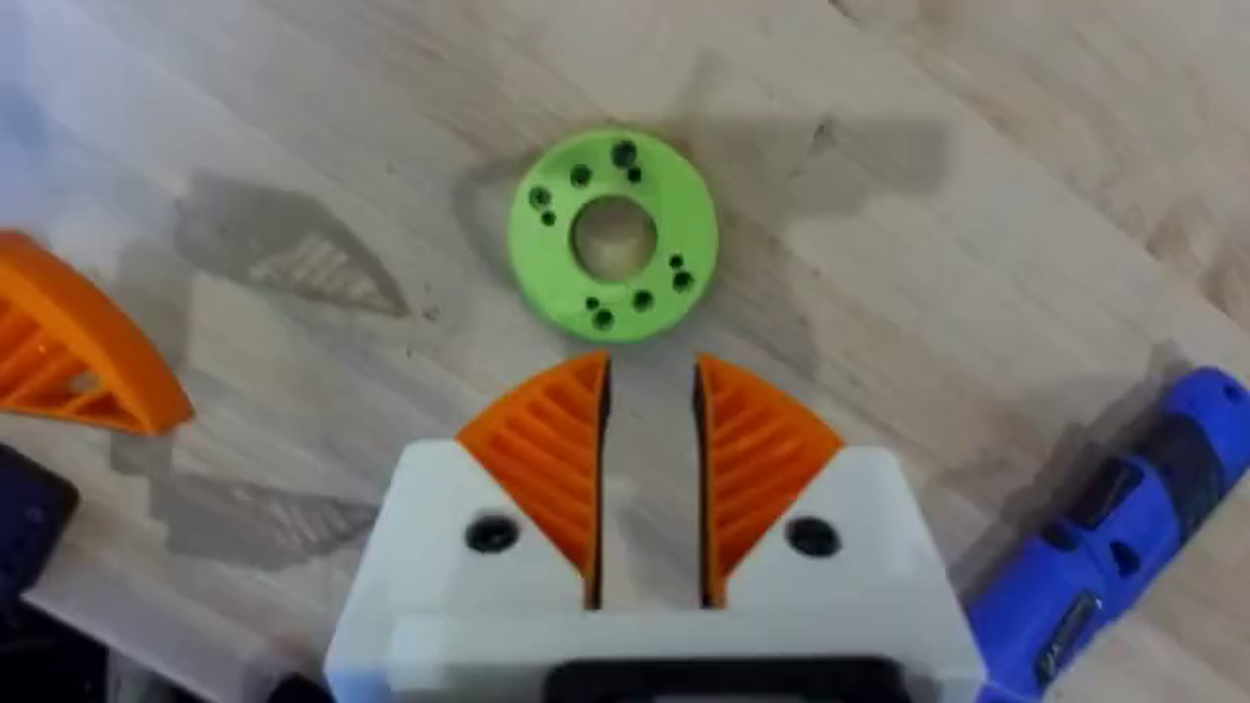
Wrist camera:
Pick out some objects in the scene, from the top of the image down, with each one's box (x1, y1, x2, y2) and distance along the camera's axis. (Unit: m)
- green ring: [508, 129, 719, 342]; 0.299 m
- orange plastic part: [0, 230, 193, 435]; 0.166 m
- orange plastic part: [457, 352, 609, 607]; 0.136 m
- orange plastic part: [695, 355, 844, 607]; 0.134 m
- blue electric screwdriver: [969, 367, 1250, 703]; 0.320 m
- black plastic part: [1135, 414, 1229, 543]; 0.316 m
- black plastic part: [0, 443, 80, 611]; 0.336 m
- black plastic part: [1068, 459, 1143, 531]; 0.323 m

